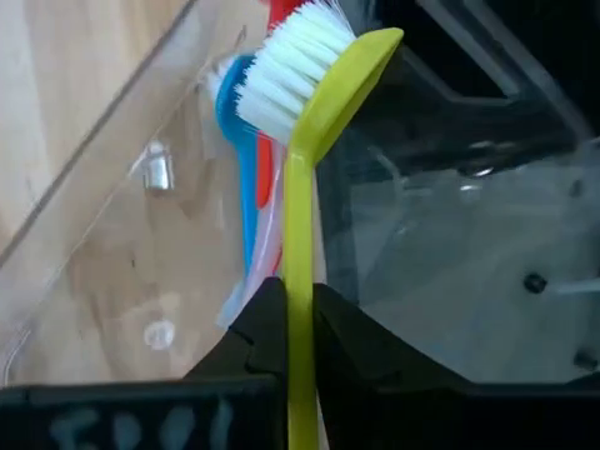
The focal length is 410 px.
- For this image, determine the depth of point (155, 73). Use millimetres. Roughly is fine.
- 196 mm.
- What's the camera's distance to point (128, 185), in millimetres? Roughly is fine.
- 193 mm.
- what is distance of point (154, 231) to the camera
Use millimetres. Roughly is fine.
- 199 mm.
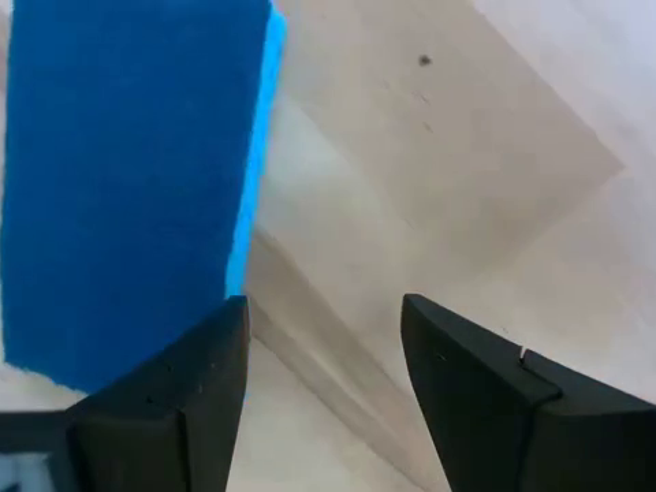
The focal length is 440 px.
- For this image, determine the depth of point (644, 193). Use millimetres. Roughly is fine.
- 110 mm.
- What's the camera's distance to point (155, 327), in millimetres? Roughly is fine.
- 113 mm.
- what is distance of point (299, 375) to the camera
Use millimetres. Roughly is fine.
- 127 mm.
